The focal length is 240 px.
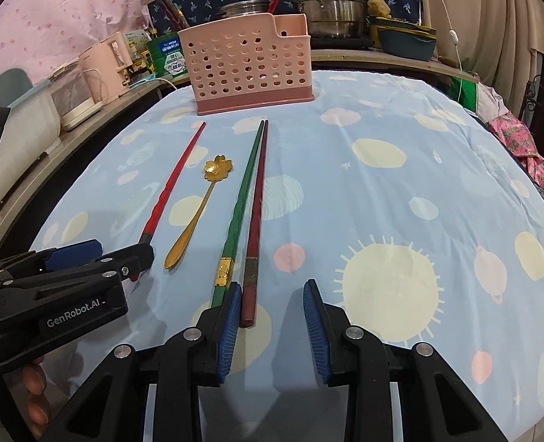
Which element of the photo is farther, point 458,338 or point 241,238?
point 241,238

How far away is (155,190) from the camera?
21.4 centimetres

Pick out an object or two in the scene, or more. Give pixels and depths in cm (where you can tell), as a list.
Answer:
- gold flower-bowled spoon (194, 218): 17.7 cm
- maroon chopstick (251, 269): 13.6 cm
- pink kettle (106, 64): 52.1 cm
- blue basin (404, 38)
- blue patterned tablecloth (386, 202): 16.0 cm
- red chopstick (171, 187): 21.1 cm

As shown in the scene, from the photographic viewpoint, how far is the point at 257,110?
316mm

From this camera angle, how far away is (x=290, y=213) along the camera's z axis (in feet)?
0.542

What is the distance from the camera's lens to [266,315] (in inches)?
4.64

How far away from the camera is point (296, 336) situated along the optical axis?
10.8 cm

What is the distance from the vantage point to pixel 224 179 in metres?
0.207

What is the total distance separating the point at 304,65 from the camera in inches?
11.40

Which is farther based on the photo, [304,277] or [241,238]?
[241,238]

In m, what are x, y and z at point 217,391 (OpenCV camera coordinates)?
(-0.027, 0.082, 0.091)

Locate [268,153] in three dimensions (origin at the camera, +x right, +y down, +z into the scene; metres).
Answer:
(-0.004, -0.066, 0.224)

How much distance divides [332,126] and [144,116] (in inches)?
15.50

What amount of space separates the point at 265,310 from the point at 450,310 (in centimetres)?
10.7

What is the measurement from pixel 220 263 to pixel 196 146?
176 millimetres

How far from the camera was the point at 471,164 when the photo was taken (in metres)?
0.181

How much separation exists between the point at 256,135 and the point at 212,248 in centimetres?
15.1
